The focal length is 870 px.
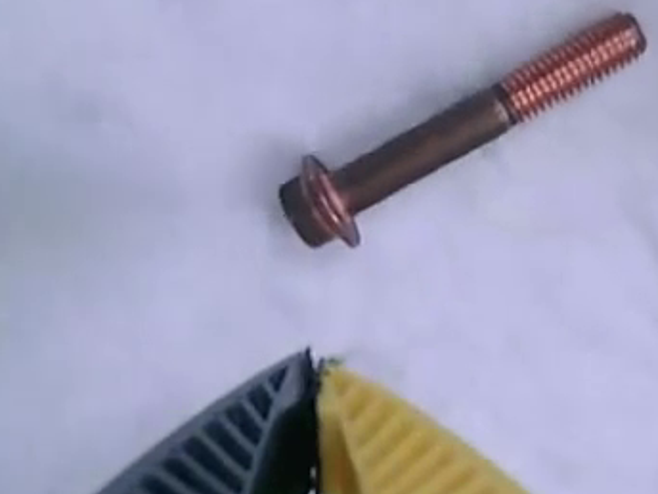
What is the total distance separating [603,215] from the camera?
172mm

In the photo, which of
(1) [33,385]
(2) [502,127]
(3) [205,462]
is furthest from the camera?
(1) [33,385]

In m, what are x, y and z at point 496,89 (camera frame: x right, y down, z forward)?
(0.031, -0.029, 0.158)

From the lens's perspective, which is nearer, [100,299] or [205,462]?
[205,462]

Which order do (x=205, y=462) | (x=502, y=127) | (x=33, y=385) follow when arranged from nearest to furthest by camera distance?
(x=205, y=462), (x=502, y=127), (x=33, y=385)

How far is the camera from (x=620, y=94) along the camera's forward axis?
0.529ft

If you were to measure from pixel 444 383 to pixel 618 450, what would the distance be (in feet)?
0.144

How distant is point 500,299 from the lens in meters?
0.181

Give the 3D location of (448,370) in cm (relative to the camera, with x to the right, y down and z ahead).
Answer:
(2.6, 2.7, 18.9)

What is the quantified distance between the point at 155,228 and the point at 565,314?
0.087 m

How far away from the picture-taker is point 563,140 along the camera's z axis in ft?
0.544

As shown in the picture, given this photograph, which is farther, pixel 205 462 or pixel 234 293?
pixel 234 293

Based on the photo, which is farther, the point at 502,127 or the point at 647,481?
the point at 647,481

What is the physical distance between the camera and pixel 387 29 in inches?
6.24

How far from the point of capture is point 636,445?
195mm

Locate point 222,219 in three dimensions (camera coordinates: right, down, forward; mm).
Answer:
(-22, -6, 177)

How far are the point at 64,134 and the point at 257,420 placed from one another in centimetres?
8.4

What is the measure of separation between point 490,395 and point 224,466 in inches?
3.92

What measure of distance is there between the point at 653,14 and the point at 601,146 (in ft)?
0.085

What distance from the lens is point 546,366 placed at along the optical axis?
187mm

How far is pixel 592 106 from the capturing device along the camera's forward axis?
0.163 m

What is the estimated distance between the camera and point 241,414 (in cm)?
11.6

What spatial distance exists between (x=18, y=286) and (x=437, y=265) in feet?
0.289
